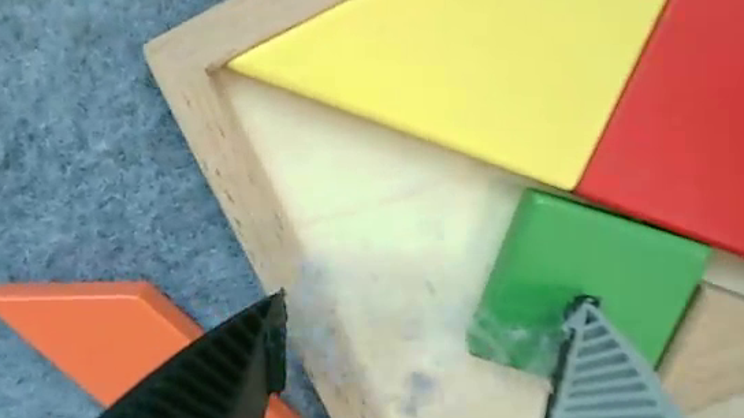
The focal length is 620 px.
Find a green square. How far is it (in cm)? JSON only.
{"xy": [587, 275], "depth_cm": 12.0}
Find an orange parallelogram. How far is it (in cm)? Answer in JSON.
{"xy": [115, 333], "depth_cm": 13.0}
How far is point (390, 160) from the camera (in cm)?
12.4
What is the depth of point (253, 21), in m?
0.11
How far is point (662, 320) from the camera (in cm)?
12.1
